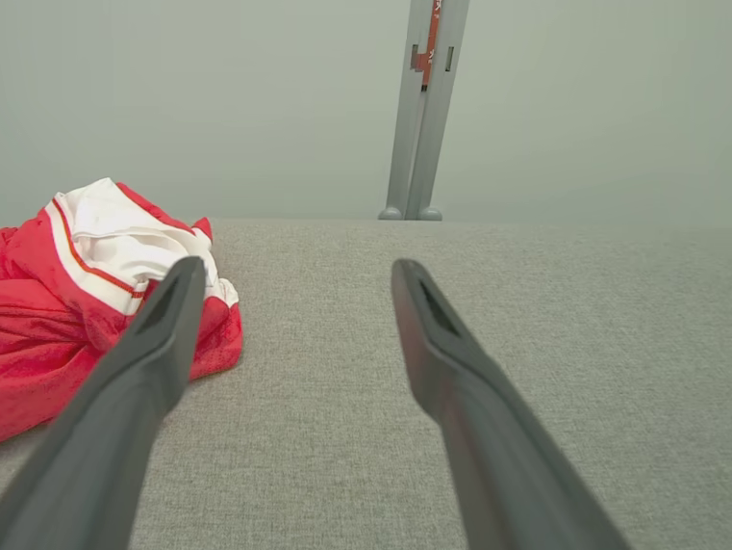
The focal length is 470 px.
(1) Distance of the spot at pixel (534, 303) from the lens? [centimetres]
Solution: About 38.7 centimetres
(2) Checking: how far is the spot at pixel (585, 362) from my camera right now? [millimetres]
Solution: About 337 millimetres
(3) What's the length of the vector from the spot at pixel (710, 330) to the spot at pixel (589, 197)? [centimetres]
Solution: About 52.3 centimetres
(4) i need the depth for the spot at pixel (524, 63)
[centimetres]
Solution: About 71.6 centimetres
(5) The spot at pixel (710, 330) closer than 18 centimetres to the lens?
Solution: Nope
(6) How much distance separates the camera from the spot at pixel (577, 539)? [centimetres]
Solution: About 6.0 centimetres
